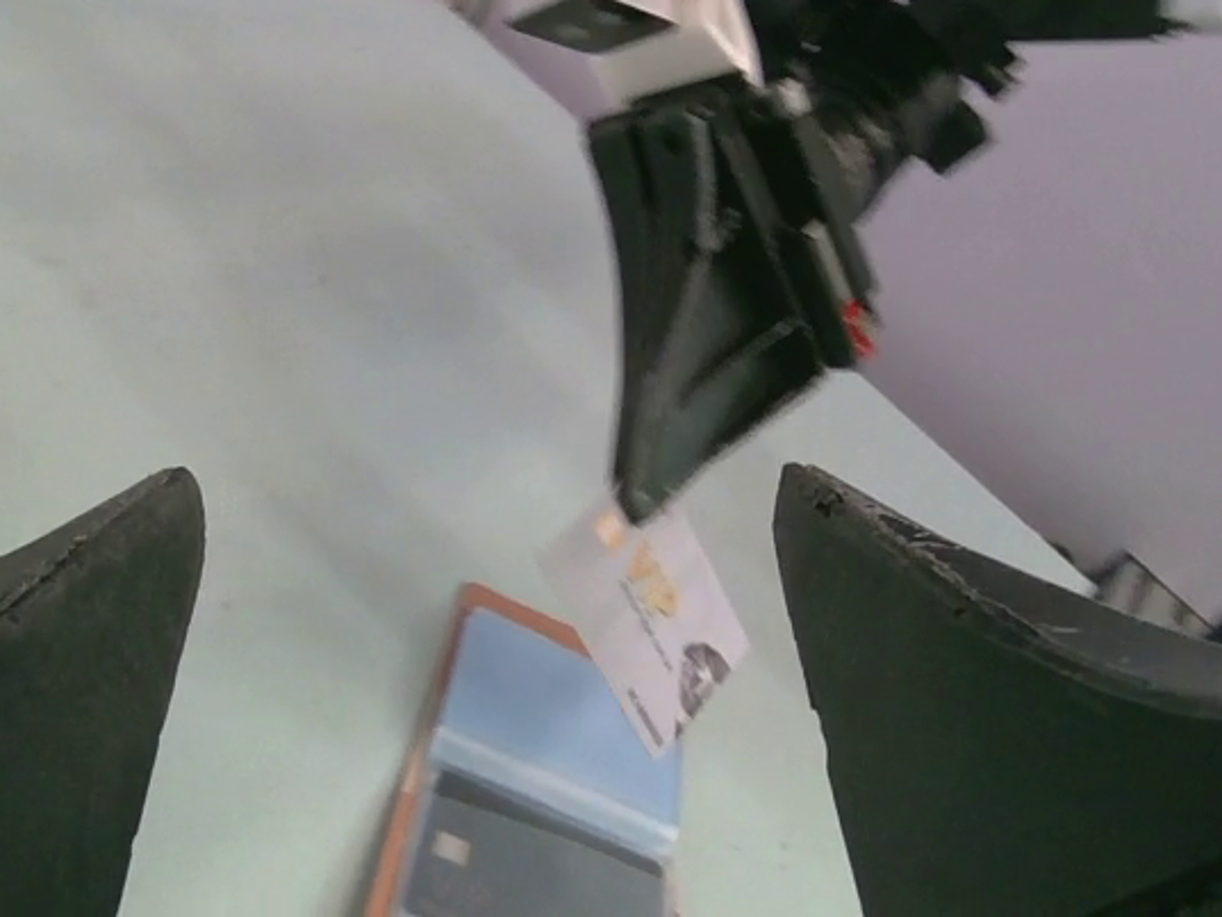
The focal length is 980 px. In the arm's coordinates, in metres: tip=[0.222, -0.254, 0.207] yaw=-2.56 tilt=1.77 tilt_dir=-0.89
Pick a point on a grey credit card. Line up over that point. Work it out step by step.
Grey credit card: at (510, 861)
Going straight down, the gripper lands: below the image
Offset right in the image ≈ 0.097 m
Offset up in the image ≈ 0.045 m
Image right, in the arm's axes = (cos(yaw), sin(yaw)) = (cos(-2.56), sin(-2.56)) = (-0.836, -0.549)
Image up, in the arm's axes = (-sin(yaw), cos(yaw)) = (0.549, -0.836)
Move = offset right × image right + offset up × image up = 0.097 × (-0.836, -0.549) + 0.045 × (0.549, -0.836) = (-0.056, -0.091) m
Goal = tip + move = (0.222, -0.254) + (-0.056, -0.091) = (0.166, -0.345) m
Length of the move = √((-0.056)² + (-0.091)²) = 0.107 m
Lined up to begin with (within 0.02 m)? 0.107 ≥ 0.02, so no
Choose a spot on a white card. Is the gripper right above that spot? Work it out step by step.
White card: at (631, 574)
Going straight down, the gripper lands: below the image
Offset right in the image ≈ 0.092 m
Offset up in the image ≈ 0.091 m
Image right, in the arm's axes = (cos(yaw), sin(yaw)) = (cos(-2.56), sin(-2.56)) = (-0.836, -0.549)
Image up, in the arm's axes = (-sin(yaw), cos(yaw)) = (0.549, -0.836)
Move = offset right × image right + offset up × image up = 0.092 × (-0.836, -0.549) + 0.091 × (0.549, -0.836) = (-0.027, -0.127) m
Goal = tip + move = (0.222, -0.254) + (-0.027, -0.127) = (0.195, -0.381) m
Length of the move = √((-0.027)² + (-0.127)²) = 0.130 m
Lined up (within 0.02 m)? 0.130 ≥ 0.02, so no
